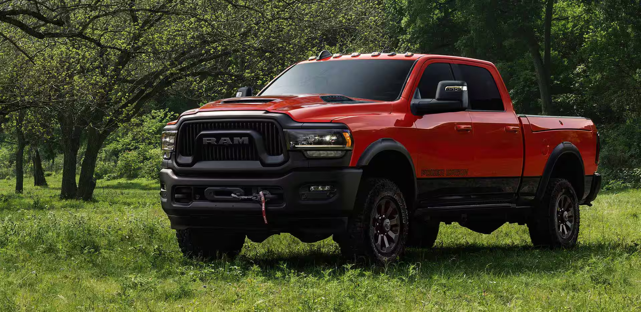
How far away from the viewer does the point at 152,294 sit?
5.78 m

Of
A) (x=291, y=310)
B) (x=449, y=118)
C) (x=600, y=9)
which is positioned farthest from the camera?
(x=600, y=9)

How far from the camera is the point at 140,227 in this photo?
10.2 m

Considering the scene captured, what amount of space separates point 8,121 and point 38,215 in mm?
16045

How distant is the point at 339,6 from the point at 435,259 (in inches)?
579

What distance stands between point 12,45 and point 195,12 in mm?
5397

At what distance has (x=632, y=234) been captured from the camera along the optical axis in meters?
10.5

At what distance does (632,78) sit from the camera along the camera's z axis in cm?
3195

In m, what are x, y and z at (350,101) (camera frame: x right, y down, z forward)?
(0.27, -0.50, 7.08)

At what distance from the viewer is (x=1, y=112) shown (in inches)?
771

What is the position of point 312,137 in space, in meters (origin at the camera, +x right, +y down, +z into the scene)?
(-0.07, -0.15, 6.31)

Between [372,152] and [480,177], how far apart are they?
197 cm

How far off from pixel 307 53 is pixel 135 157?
28.3 metres

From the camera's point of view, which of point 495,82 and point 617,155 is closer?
point 495,82

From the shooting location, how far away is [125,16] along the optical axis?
20.8 meters

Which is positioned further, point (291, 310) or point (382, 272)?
point (382, 272)

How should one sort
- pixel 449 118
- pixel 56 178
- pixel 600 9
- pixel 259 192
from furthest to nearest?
pixel 56 178, pixel 600 9, pixel 449 118, pixel 259 192

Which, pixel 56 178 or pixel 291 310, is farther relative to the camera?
pixel 56 178

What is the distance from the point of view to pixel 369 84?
25.0ft

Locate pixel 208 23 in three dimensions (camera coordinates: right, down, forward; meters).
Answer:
(-1.89, -2.23, 13.05)

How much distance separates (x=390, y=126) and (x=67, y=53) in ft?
48.6

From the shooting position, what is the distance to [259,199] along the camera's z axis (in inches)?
253

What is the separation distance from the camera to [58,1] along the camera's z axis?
49.5ft
